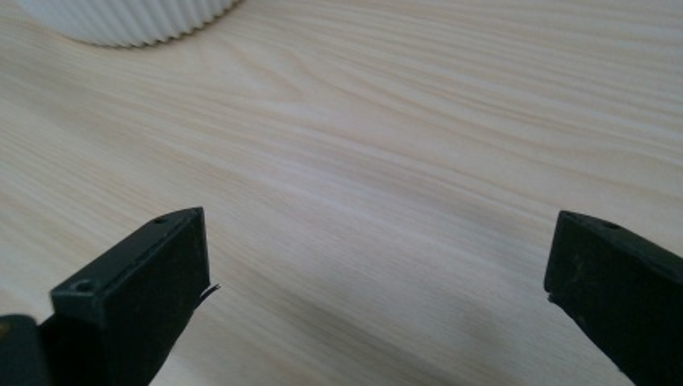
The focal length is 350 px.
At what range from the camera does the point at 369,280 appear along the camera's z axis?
0.416ft

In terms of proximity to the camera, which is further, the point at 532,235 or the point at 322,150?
the point at 322,150

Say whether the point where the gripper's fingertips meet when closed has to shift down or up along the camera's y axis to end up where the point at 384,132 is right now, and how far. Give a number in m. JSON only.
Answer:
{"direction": "up", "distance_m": 0.034}

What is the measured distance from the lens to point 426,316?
4.71 inches

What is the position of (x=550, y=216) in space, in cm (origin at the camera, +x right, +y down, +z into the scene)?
(8.1, 0.9, 13.5)

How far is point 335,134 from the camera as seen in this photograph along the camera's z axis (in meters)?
0.16

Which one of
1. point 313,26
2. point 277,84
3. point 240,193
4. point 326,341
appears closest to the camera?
point 326,341

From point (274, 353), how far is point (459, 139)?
11.4 centimetres

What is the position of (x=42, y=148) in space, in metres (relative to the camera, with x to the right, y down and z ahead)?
(-0.143, -0.021, 0.166)

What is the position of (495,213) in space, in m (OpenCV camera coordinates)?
(0.061, 0.008, 0.137)

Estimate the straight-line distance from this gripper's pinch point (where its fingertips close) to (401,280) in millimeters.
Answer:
32

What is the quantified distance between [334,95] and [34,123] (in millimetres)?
151

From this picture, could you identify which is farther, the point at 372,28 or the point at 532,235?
the point at 372,28

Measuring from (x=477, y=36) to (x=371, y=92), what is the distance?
0.231 feet

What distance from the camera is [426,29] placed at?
0.19 metres

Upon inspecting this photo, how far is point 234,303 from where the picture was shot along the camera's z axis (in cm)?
12.5

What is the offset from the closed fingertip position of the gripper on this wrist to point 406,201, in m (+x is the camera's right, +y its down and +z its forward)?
(0.018, -0.003, 0.029)

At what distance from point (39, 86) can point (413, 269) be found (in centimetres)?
21.6

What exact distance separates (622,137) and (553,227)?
58 millimetres

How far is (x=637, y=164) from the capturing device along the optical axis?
0.14 m

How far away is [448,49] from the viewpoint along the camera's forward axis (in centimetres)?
18.4

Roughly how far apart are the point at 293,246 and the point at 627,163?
141 mm

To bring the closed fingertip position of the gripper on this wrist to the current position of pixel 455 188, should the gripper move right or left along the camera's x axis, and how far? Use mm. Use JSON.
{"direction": "right", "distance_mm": 38}

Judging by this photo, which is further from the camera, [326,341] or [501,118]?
[501,118]

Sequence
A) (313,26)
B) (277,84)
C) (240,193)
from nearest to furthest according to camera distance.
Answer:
(240,193) → (277,84) → (313,26)

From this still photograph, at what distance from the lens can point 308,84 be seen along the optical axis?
17.7 centimetres

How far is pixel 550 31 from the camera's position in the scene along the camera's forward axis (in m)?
0.19
